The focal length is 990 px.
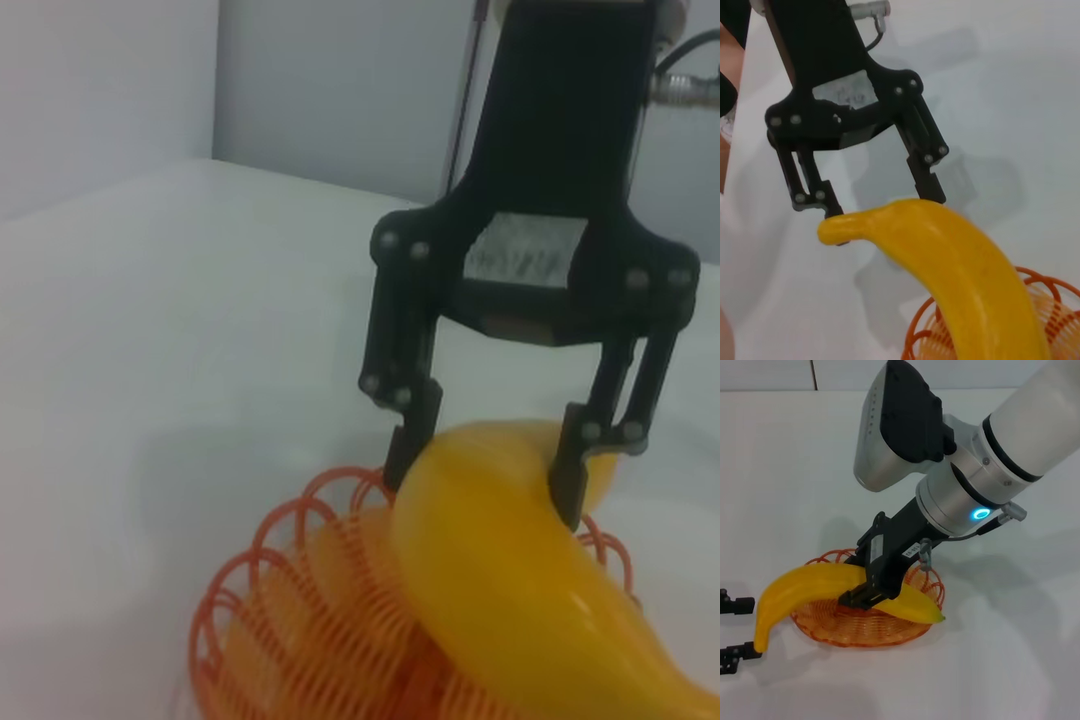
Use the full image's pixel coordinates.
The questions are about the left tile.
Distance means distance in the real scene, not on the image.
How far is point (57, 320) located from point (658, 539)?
1.189 feet

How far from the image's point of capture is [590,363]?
2.111 ft

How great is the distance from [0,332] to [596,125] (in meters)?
0.389

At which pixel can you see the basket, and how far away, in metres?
(284,625), 0.325 metres

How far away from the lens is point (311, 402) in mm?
539

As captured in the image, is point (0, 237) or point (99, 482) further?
point (0, 237)

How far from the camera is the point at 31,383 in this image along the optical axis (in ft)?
1.696

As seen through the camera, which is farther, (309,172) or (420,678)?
(309,172)

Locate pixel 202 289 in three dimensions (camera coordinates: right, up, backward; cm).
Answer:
(-10.7, 4.8, -67.3)

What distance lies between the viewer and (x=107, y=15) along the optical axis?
795 mm

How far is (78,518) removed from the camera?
412 mm

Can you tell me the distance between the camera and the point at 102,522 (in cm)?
41.2

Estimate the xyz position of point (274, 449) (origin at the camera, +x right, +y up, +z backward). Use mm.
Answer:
(-42, -44, -487)

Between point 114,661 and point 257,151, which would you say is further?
point 257,151

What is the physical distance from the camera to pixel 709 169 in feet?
3.035

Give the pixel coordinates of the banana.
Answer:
[518,576]

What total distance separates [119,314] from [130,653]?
312mm

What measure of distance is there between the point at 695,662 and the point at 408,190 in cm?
68.8

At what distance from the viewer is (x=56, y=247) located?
0.710m
